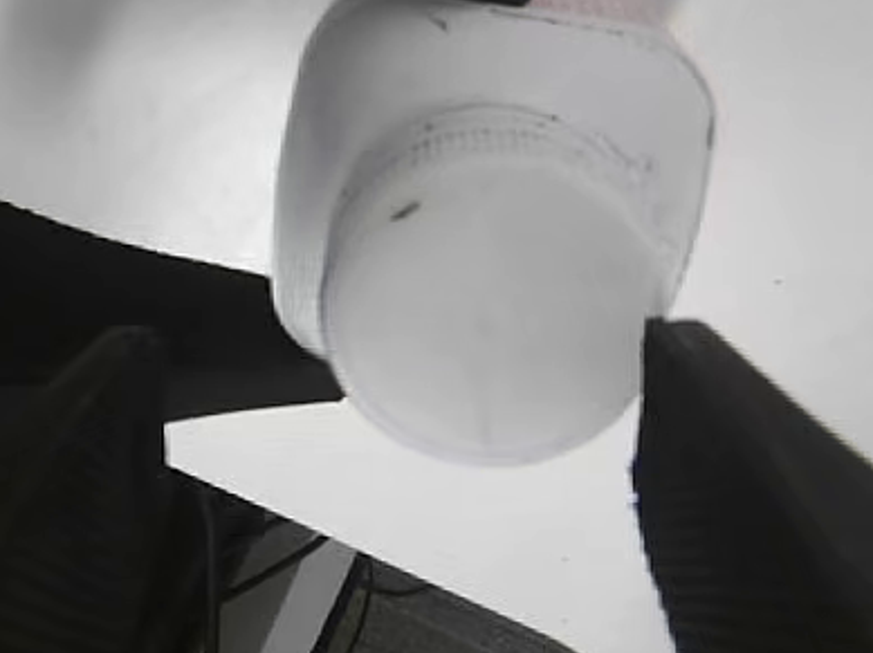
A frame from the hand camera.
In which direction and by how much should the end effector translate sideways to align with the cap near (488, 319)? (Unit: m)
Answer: 0.009 metres right
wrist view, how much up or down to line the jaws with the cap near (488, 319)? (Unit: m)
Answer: 0.010 metres up
